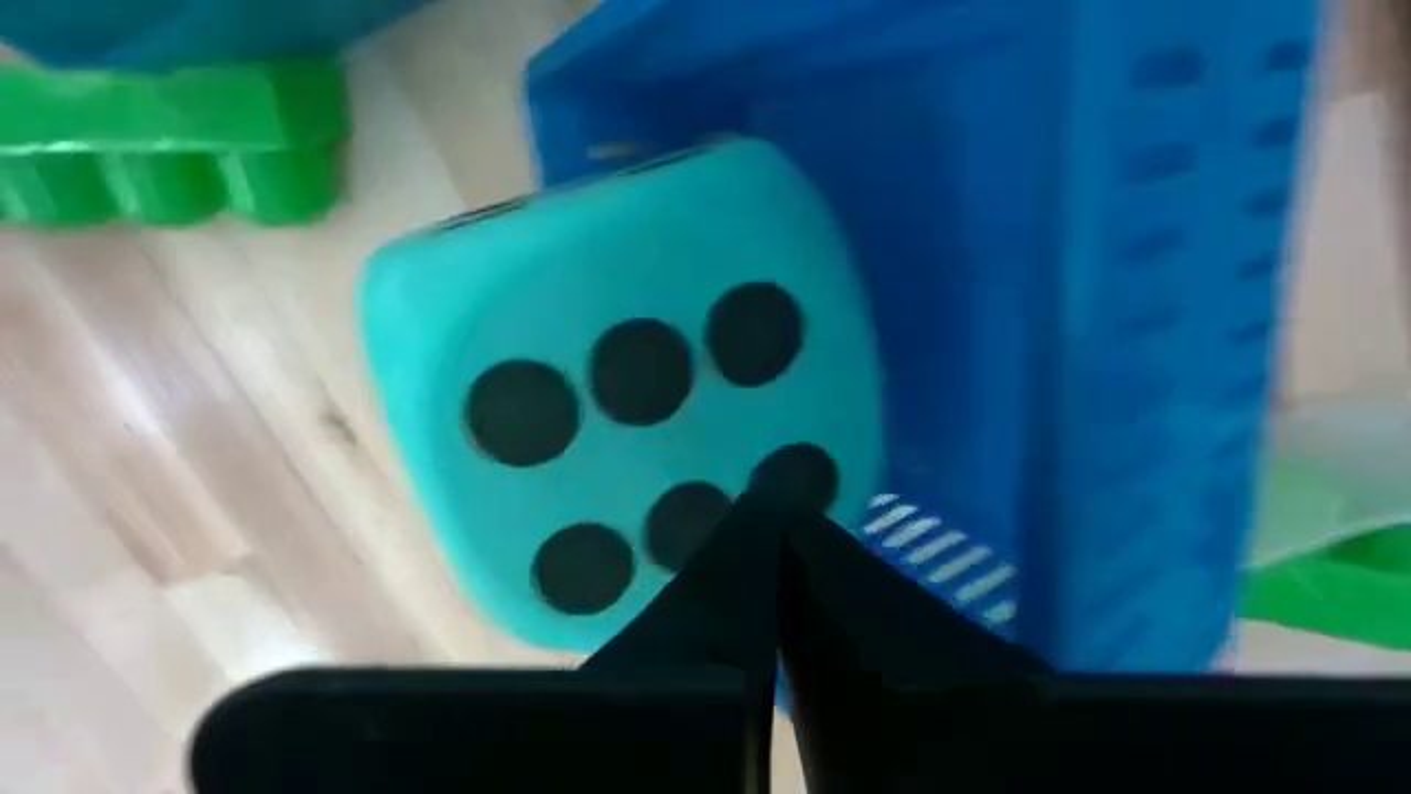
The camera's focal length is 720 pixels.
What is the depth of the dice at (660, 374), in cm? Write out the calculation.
Real size ≈ 7.6 cm
Edges: (413, 480), (861, 290)
Size in the image = √((861 - 413)² + (480 - 290)²) = 487 px
Distance from the camera = focal length · real size / size in the image = 720 · 7.6 / 487 = 11.2 cm
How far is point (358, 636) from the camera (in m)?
0.255
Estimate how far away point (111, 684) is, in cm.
27.5
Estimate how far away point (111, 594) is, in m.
0.259
